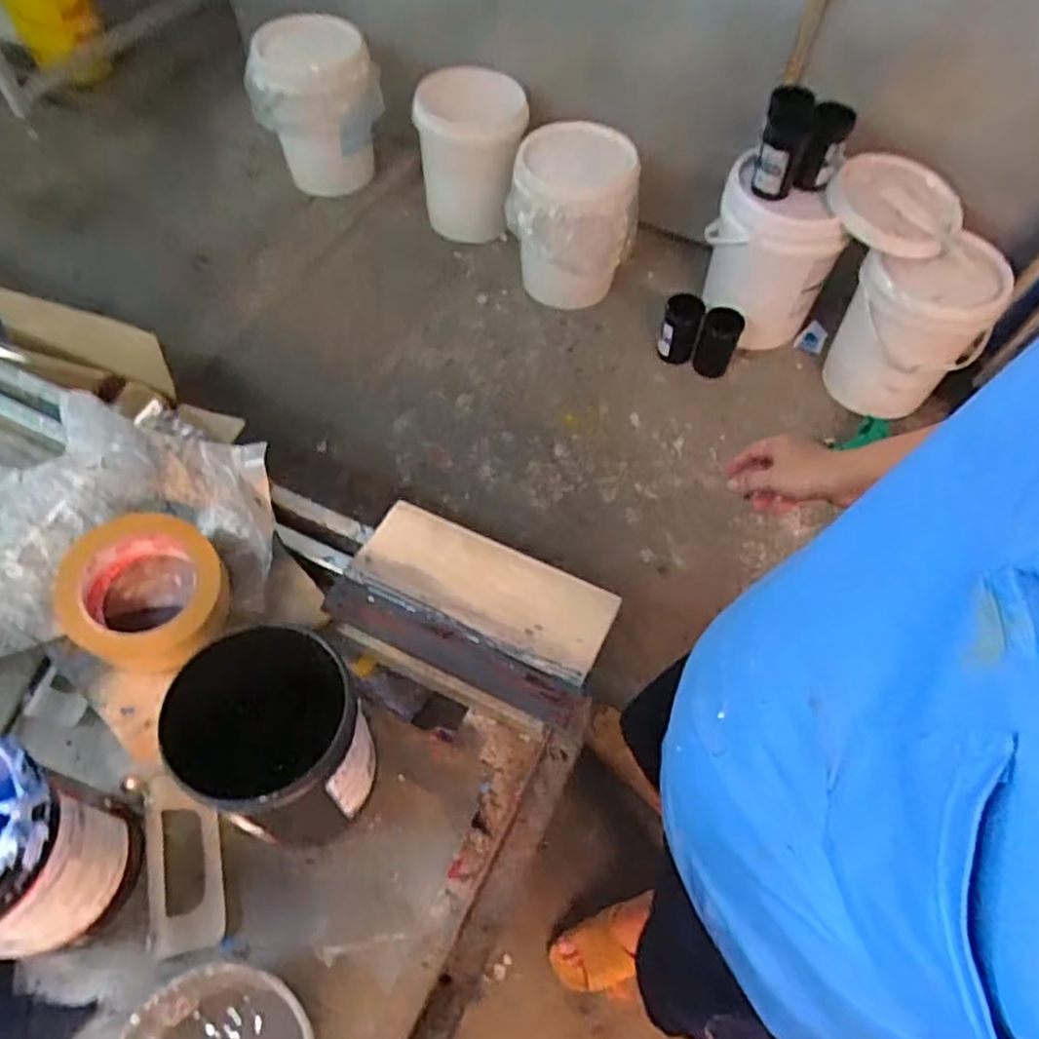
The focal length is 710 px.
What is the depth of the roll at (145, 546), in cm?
54.2
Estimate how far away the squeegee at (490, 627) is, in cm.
58.7
